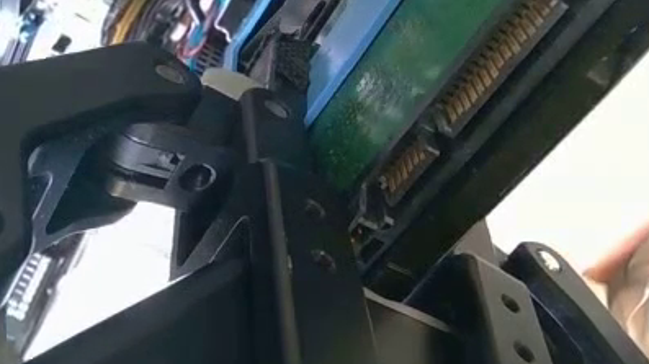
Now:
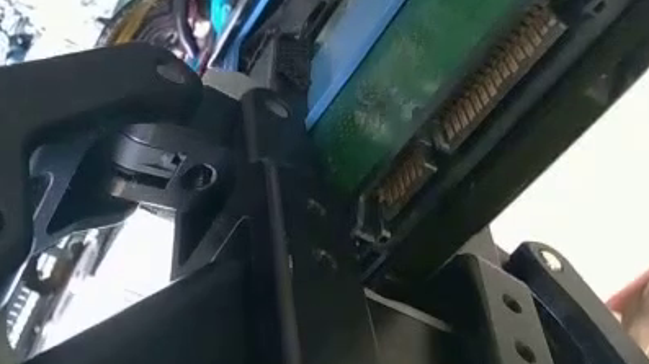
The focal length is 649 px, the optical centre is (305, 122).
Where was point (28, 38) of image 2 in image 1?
[40, 13]
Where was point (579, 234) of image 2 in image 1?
[563, 201]
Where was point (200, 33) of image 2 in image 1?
[205, 5]
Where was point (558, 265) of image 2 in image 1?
on the gripper
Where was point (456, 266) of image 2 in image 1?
on the gripper
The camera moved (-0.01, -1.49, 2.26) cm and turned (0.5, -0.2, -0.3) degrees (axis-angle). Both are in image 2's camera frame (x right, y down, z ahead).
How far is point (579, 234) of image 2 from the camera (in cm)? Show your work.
Same point in image 1: (563, 201)
Lens distortion: small
Corrected for the turn = (563, 201) rotated by (-0.5, 0.2, 0.3) degrees = (565, 208)
Shift in y = 208 − 234 = -26 px
Pixels from centre = 208 − 122 = 86 px
Depth = (focal length × move down − pixels from centre × move ahead) ÷ shift = (649 × (-1.49) − 86 × 2.26) ÷ (-26) = (-967.01 − 194.36) ÷ (-26) = -1161.37 ÷ (-26) = 44.7 cm
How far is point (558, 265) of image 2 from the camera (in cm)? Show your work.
Same point in image 1: it moves with the camera, so can't triangulate
Estimated depth ≈ 11.6 cm
